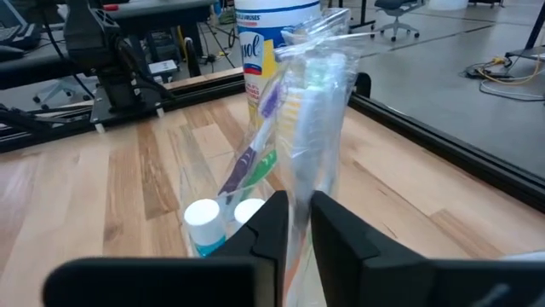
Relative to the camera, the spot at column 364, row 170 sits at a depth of 34cm.
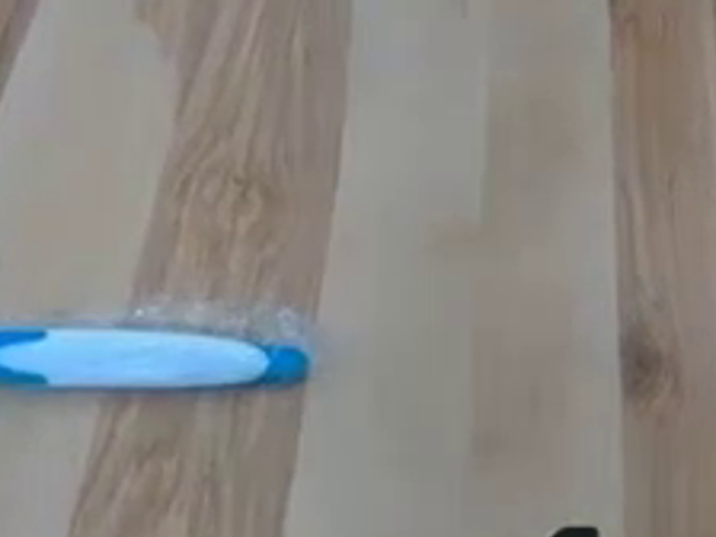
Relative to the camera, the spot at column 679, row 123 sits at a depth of 36cm.
